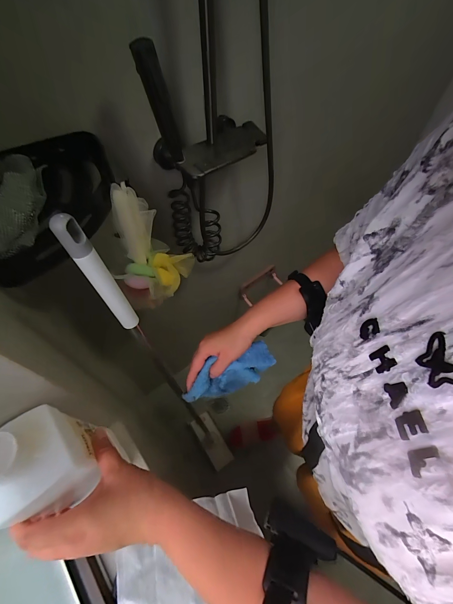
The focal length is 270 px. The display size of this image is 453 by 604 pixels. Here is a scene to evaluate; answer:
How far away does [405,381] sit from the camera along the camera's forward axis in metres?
0.199

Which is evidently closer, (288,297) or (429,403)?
(429,403)

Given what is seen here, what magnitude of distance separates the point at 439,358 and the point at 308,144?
0.826 meters

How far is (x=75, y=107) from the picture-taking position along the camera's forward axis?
18.37 inches

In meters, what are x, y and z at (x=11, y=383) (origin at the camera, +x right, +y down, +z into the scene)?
(-0.193, 0.073, 0.237)

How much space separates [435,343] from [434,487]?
8.9 centimetres

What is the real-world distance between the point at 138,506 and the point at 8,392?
0.552 ft

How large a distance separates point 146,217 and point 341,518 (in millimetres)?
530

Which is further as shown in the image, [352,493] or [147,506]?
[147,506]

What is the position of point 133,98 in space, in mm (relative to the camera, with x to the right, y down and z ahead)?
(-187, -410, 535)

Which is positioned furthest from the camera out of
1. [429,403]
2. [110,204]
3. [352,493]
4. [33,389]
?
[110,204]

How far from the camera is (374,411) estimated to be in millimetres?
216

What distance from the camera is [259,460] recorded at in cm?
120.1

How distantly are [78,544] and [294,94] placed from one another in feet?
2.851

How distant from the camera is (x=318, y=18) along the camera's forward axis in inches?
21.23

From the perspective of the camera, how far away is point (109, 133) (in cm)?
51.7

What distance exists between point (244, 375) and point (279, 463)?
92.3 cm

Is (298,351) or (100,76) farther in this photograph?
(298,351)

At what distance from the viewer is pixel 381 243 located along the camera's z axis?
26.2 centimetres

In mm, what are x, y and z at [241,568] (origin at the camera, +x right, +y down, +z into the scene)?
(14, 237, 235)

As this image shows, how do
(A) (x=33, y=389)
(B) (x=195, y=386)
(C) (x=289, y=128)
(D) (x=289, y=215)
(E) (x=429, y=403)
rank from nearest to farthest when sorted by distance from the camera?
(E) (x=429, y=403), (A) (x=33, y=389), (B) (x=195, y=386), (C) (x=289, y=128), (D) (x=289, y=215)

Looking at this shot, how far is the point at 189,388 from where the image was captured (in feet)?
1.512

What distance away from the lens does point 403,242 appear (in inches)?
9.37
